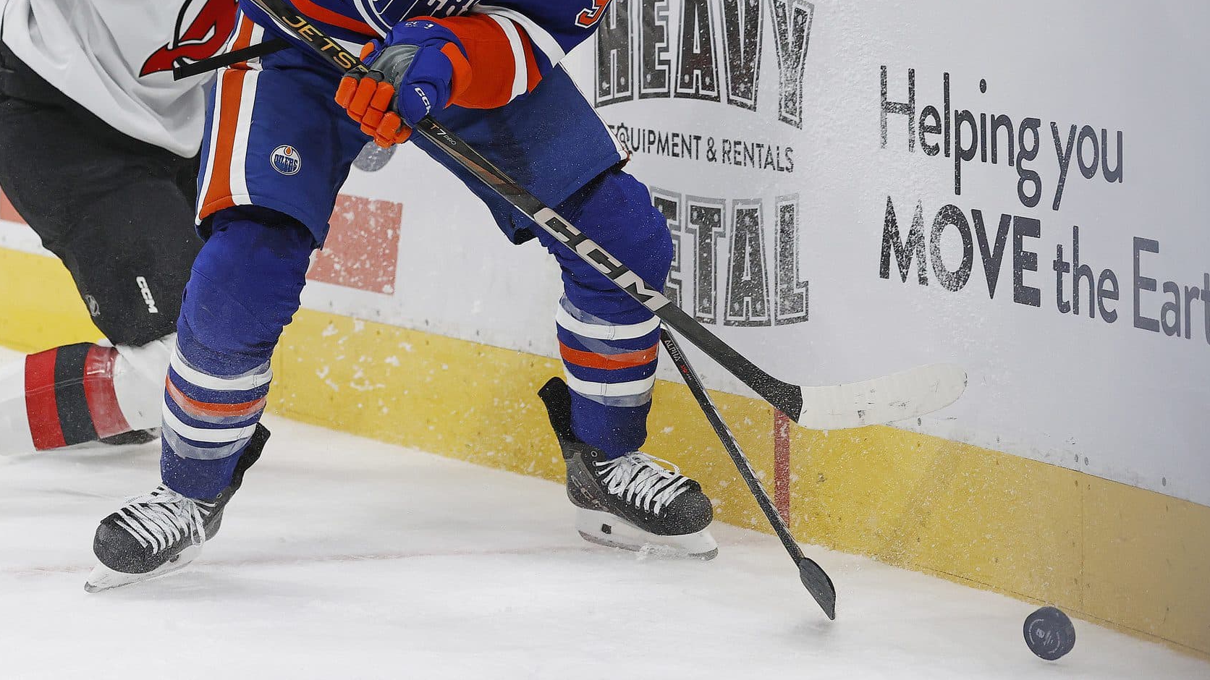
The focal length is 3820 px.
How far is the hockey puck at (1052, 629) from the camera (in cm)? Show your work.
Edge pixels: (1049, 605), (1049, 660)
Actual size ≈ 6.3 cm
Size in pixels = 660 - 605 = 55 px
Depth = focal length * actual size / size in pixels = 3820 * 6.3 / 55 = 437.6 cm
